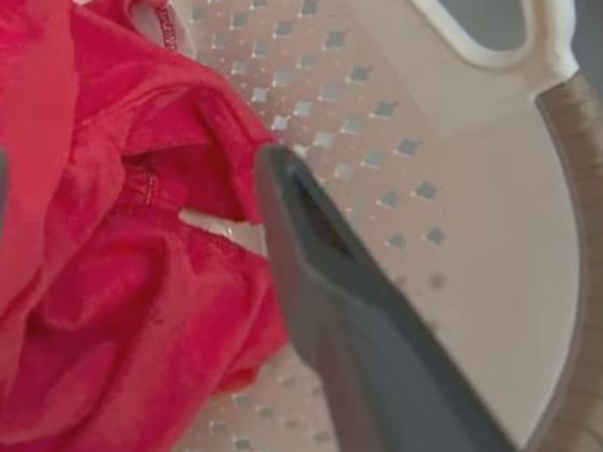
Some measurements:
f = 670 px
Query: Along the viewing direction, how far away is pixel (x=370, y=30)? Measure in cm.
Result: 16.8 cm or so.
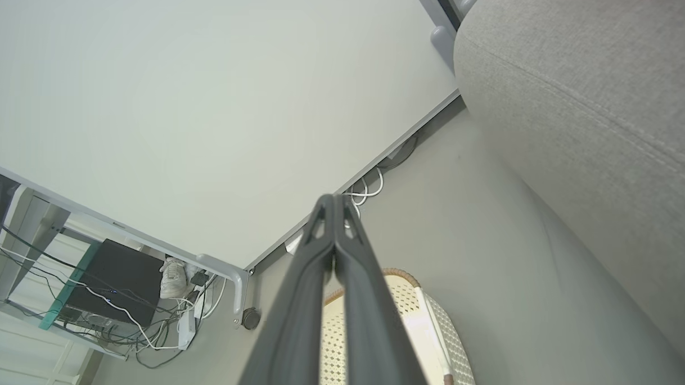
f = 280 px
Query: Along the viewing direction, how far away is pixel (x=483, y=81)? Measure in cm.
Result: 31.4 cm or so.
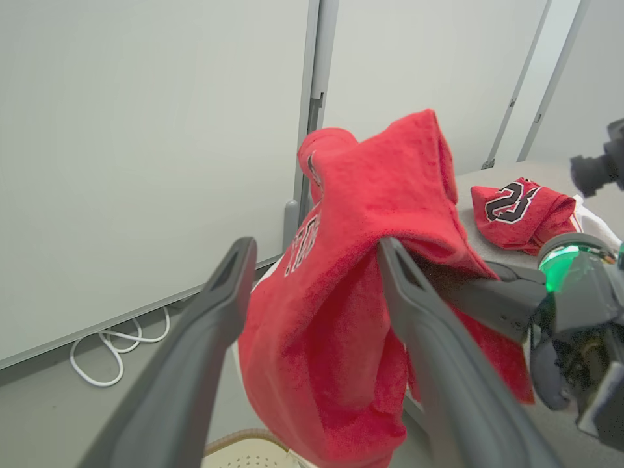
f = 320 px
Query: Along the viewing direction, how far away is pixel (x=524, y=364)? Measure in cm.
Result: 12.9 cm or so.
